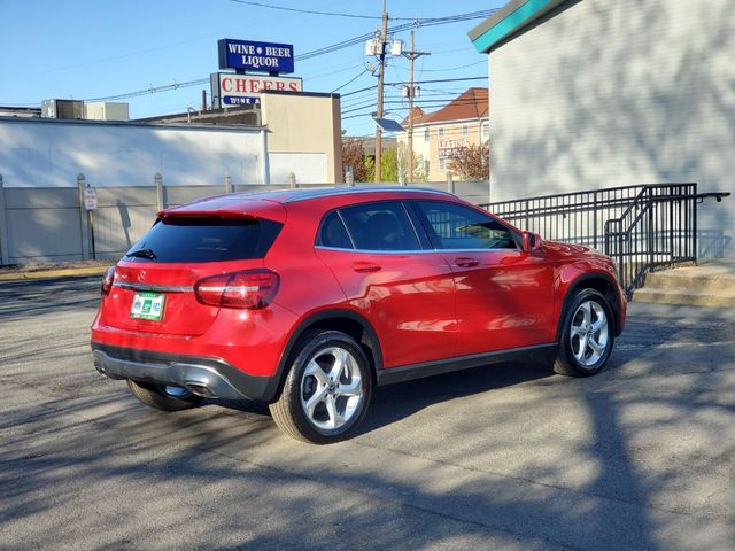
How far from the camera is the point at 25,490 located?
548cm

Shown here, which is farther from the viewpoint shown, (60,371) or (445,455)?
(60,371)

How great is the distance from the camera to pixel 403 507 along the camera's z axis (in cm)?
505

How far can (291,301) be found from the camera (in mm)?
5957

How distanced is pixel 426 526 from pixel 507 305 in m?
2.90

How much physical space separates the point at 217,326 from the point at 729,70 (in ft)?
40.1

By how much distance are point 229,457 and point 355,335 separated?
1.22 metres

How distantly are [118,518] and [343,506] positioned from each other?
1217mm

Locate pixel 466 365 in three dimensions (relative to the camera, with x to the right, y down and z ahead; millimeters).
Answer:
(765, 694, 7129)

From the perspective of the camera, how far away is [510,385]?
796 centimetres

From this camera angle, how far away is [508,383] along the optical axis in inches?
316

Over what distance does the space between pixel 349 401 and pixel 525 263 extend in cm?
206

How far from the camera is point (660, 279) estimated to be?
43.1 feet

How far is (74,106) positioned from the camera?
41531mm

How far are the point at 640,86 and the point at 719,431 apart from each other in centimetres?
1150

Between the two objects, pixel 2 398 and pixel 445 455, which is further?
pixel 2 398

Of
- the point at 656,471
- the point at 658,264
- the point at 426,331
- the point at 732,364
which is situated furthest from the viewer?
the point at 658,264

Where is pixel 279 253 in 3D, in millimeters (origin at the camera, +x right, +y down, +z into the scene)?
(-575, -147, 6059)

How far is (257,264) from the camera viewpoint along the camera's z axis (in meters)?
5.94

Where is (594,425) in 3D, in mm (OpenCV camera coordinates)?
(1606, 1061, 6555)

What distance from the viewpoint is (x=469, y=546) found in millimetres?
4480

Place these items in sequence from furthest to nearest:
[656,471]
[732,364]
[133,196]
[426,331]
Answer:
[133,196]
[732,364]
[426,331]
[656,471]

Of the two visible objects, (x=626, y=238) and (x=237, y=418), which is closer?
(x=237, y=418)
